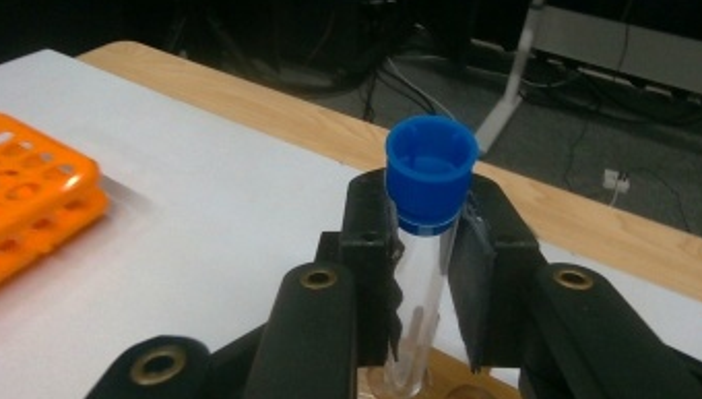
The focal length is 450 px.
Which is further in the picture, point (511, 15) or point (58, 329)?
point (511, 15)

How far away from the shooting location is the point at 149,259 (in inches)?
12.31

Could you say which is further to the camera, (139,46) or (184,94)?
(139,46)

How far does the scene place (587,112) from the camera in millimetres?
1689

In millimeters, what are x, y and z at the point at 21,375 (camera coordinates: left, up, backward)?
(177, -95, -253)

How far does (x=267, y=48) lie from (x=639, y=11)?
1.297m

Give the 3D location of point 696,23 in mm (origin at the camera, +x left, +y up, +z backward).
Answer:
(-1170, 594, -1428)

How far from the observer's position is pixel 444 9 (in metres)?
1.719

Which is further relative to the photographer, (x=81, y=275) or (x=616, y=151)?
(x=616, y=151)

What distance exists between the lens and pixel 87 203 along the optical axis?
1.050 feet

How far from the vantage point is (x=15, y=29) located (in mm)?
1093

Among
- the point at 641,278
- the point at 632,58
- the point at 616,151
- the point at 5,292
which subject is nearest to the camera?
the point at 5,292

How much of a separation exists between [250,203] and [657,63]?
1.523m

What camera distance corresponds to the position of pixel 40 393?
24.6cm

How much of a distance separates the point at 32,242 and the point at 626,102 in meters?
2.018

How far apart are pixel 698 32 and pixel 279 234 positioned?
1.762m

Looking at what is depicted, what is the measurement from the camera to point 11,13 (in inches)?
42.23

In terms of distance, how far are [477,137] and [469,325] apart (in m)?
1.494

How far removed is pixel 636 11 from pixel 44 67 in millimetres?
1731

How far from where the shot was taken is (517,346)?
0.078 metres

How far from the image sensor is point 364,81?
1796 millimetres

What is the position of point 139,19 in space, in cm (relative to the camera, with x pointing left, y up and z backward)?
(66.5, 56.7, -142.4)

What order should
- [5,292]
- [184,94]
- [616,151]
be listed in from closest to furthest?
[5,292] → [184,94] → [616,151]
